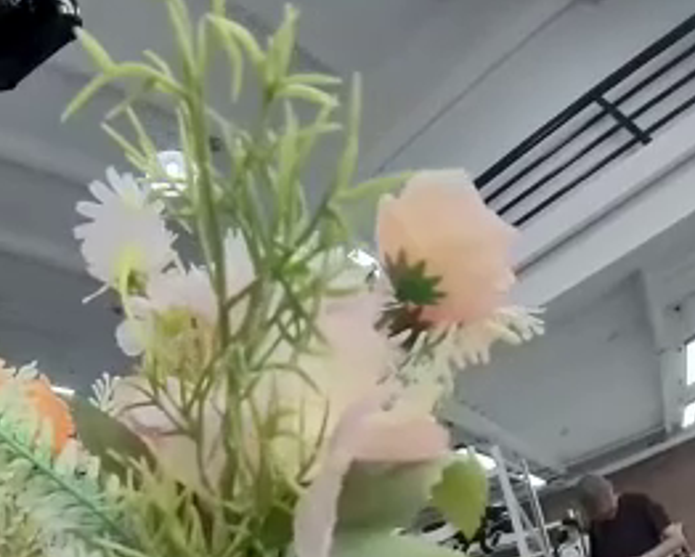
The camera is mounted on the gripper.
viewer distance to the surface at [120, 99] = 435.7 centimeters
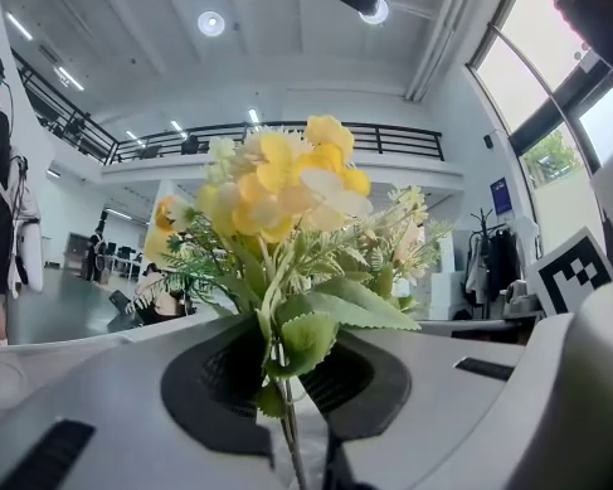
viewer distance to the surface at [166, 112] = 415.9 centimeters
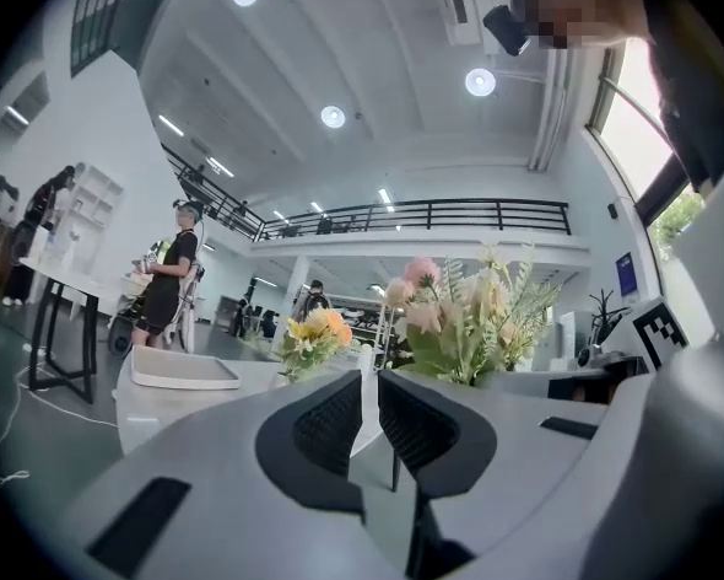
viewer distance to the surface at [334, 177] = 542.0 centimeters
